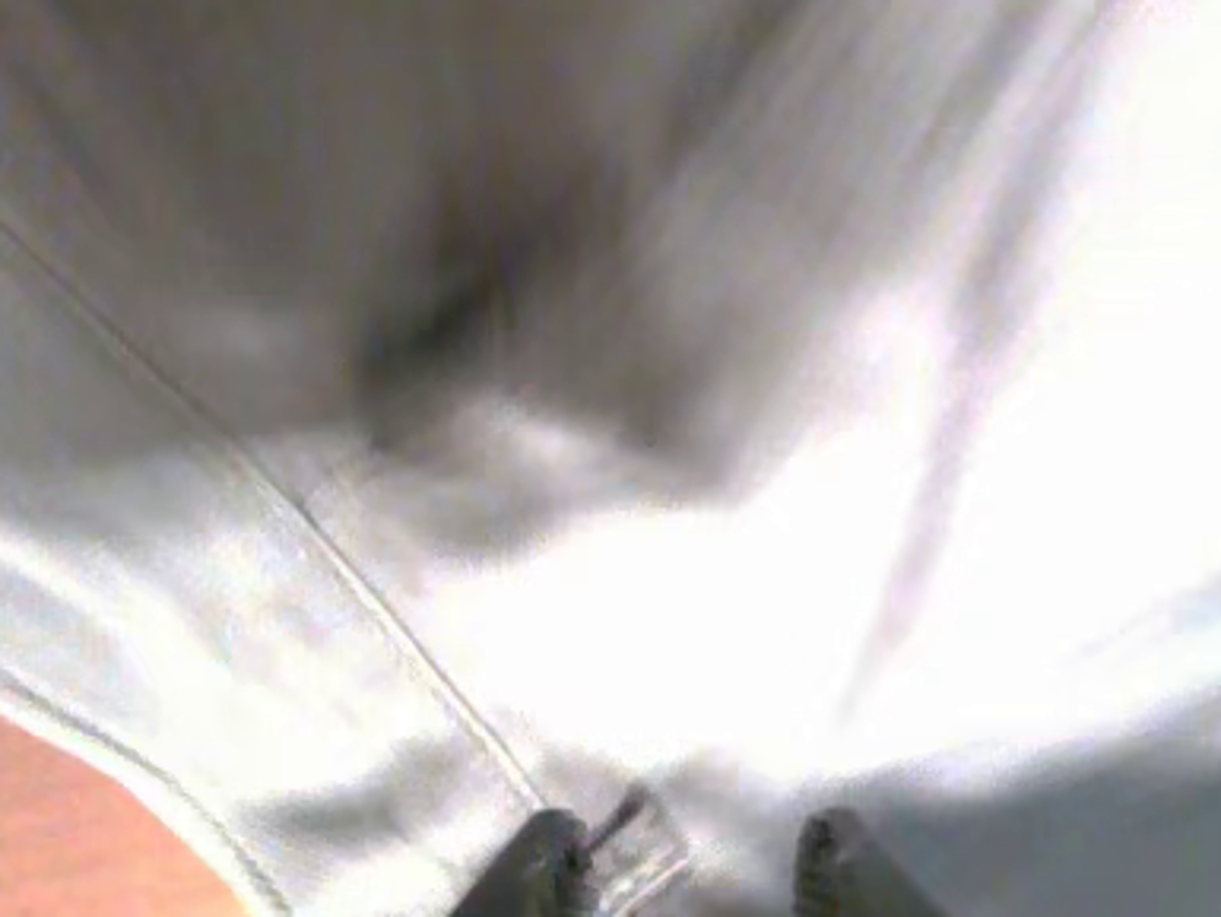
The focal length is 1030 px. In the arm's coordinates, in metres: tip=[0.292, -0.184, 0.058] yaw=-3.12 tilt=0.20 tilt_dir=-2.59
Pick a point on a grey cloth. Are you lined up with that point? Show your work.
Grey cloth: pixel (911, 372)
Where the gripper would land: (616, 582)
Error right in the image ≈ 0.043 m
Error up in the image ≈ 0.030 m
Image right, in the arm's axes = (cos(yaw), sin(yaw)) = (cos(-3.12), sin(-3.12)) = (-1.000, -0.022)
Image up, in the arm's axes = (-sin(yaw), cos(yaw)) = (0.022, -1.000)
Move = error right × image right + error up × image up = 0.043 × (-1.000, -0.022) + 0.030 × (0.022, -1.000) = (-0.042, -0.031) m
Goal = tip + move = (0.292, -0.184) + (-0.042, -0.031) = (0.250, -0.215) m
Length of the move = √((-0.042)² + (-0.031)²) = 0.052 m
Lined up (within 0.02 m)? 0.052 ≥ 0.02, so no
